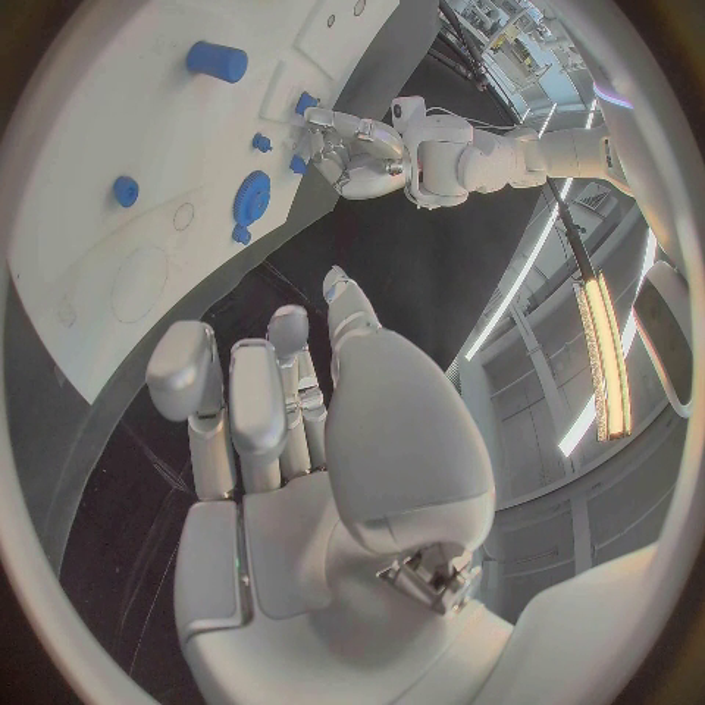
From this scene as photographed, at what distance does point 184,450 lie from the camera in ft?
1.692

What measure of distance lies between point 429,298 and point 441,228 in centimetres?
34.1

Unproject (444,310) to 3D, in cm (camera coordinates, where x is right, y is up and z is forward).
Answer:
(62.1, 21.0, 115.0)

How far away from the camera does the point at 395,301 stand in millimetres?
1125

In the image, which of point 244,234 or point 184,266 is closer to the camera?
point 184,266

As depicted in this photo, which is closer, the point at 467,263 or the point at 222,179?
the point at 222,179

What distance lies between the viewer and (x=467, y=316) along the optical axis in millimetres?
1165

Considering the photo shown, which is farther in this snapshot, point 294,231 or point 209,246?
point 294,231

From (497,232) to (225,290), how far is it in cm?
140.3

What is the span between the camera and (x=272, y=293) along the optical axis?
81.6 cm

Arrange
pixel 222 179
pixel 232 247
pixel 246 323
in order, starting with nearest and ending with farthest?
1. pixel 222 179
2. pixel 232 247
3. pixel 246 323

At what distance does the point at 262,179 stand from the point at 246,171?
0.025 m

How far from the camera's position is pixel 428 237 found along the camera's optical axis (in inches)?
37.86

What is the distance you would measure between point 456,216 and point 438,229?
0.421ft

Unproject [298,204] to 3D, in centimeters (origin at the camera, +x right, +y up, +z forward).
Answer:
(-10.5, 26.4, 38.9)

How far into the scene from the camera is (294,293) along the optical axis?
34.43 inches

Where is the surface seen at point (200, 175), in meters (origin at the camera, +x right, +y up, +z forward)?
(-0.126, 0.122, 0.117)

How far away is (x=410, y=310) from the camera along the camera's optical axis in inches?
45.23

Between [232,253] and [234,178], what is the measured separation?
4.30 inches

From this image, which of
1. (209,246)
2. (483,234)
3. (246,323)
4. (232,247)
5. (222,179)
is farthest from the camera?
(483,234)

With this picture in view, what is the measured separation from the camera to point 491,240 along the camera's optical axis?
94.9cm

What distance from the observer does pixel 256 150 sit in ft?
0.541

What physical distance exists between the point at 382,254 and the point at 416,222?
0.235 metres
